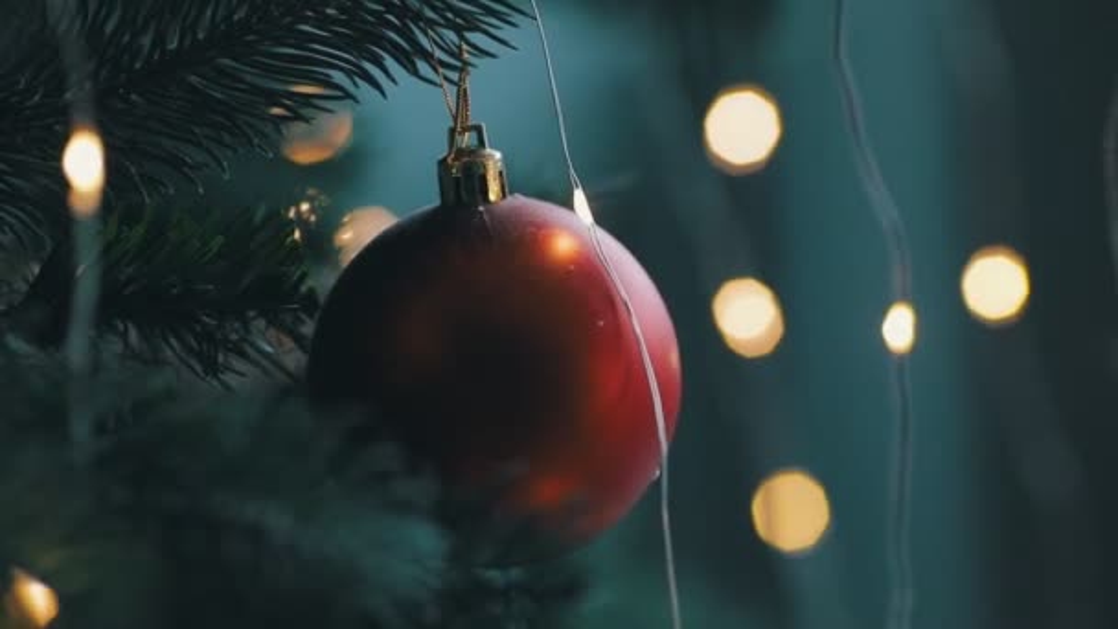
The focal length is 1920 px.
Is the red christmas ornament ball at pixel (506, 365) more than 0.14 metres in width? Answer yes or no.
no
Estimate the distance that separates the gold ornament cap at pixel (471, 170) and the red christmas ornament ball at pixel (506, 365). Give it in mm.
approx. 40 millimetres
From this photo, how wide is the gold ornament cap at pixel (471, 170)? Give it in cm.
approx. 1.0 centimetres
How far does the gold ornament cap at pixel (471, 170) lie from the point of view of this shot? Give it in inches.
approx. 12.6 inches
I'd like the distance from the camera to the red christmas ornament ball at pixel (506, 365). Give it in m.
approx. 0.296 metres
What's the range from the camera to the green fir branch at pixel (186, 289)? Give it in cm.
approx. 33.0 centimetres
